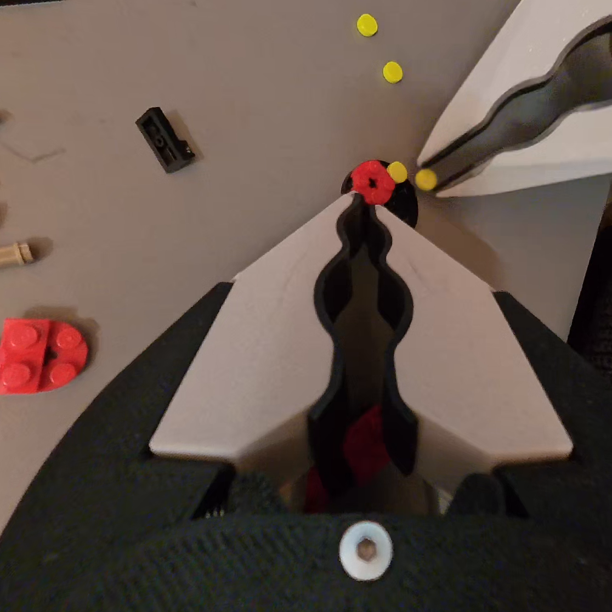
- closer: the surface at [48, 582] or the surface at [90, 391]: The surface at [48, 582]
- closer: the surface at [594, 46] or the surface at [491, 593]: The surface at [491, 593]
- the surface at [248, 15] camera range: 14.0 cm
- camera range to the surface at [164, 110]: 12.9 cm
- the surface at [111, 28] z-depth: 12.4 cm
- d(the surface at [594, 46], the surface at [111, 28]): 26.1 cm
